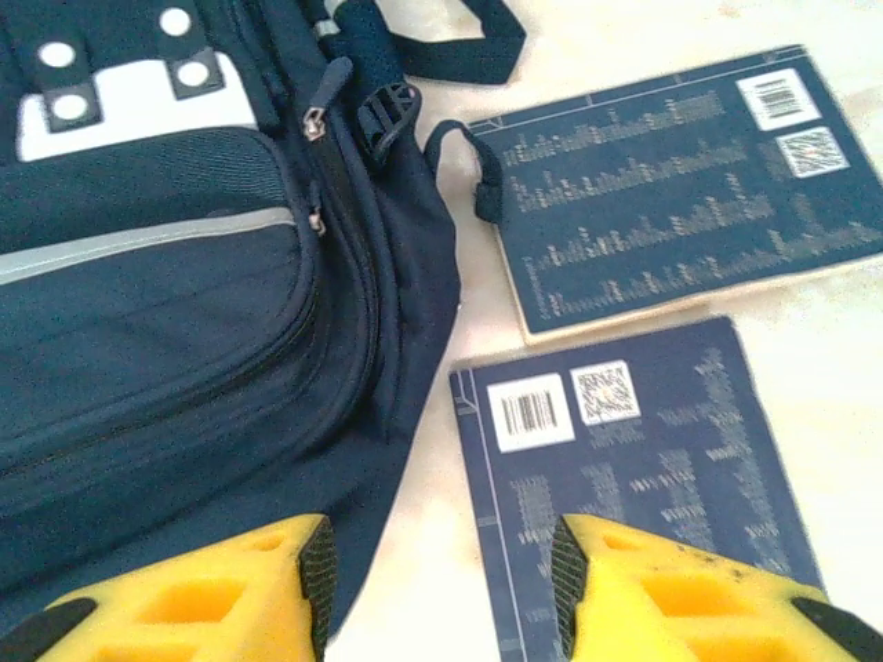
[request] Compared with the left side of the image, does the right side show more or less of the book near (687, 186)? Answer in JSON.
[reply] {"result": "more"}
[request] If air were blown at the book from the photo's middle outward, which way would the book be pushed, right or left? Answer in JSON.
[reply] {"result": "right"}
